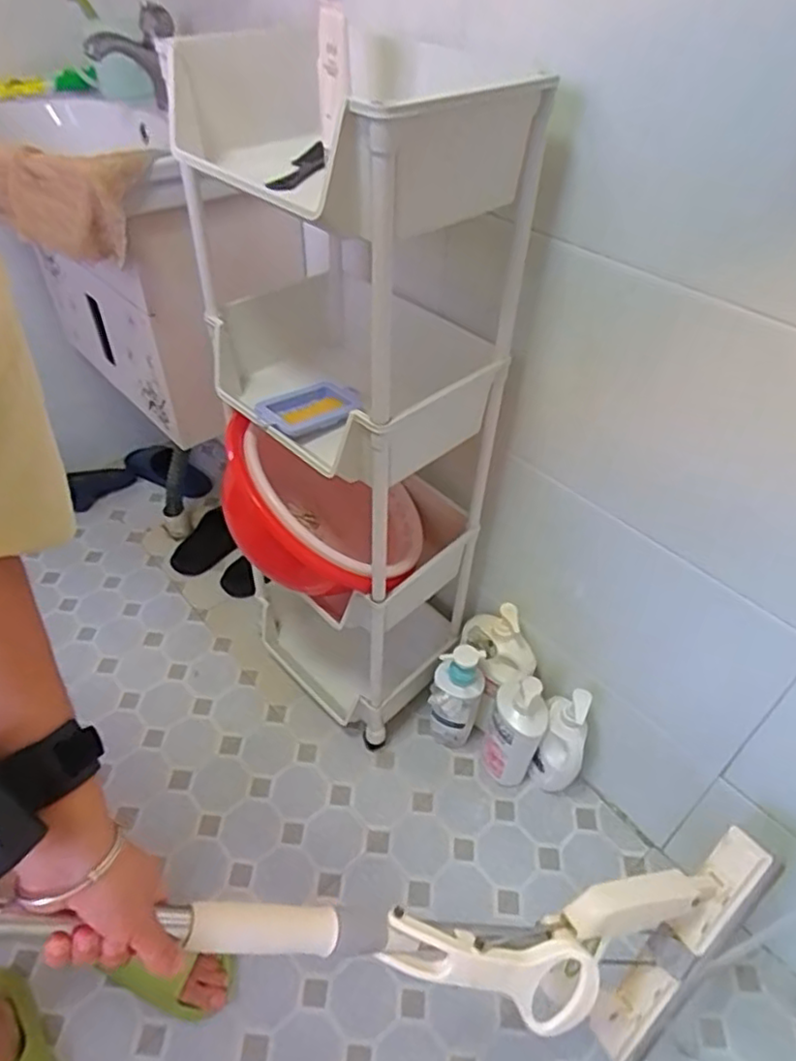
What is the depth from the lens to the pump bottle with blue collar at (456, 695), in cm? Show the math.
Edge pixels: (470, 645), (443, 743)
Real size across the line of sight ≈ 17.1 cm
Size in the image = √((470 - 443)² + (743 - 645)²) = 102 px
Focal length ≈ 650 px
Distance = focal length × real size / size in the image = 650 × 17.1 / 102 = 109.0 cm
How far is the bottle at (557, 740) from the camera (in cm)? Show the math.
Edge pixels: (577, 688), (549, 792)
Real size across the line of sight ≈ 17.4 cm
Size in the image = √((577 - 549)² + (792 - 688)²) = 108 px
Distance = focal length × real size / size in the image = 650 × 17.4 / 108 = 104.7 cm
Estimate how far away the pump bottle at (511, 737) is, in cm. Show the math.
Edge pixels: (530, 676), (503, 786)
Real size across the line of sight ≈ 18.4 cm
Size in the image = √((530 - 503)² + (786 - 676)²) = 113 px
Distance = focal length × real size / size in the image = 650 × 18.4 / 113 = 105.8 cm
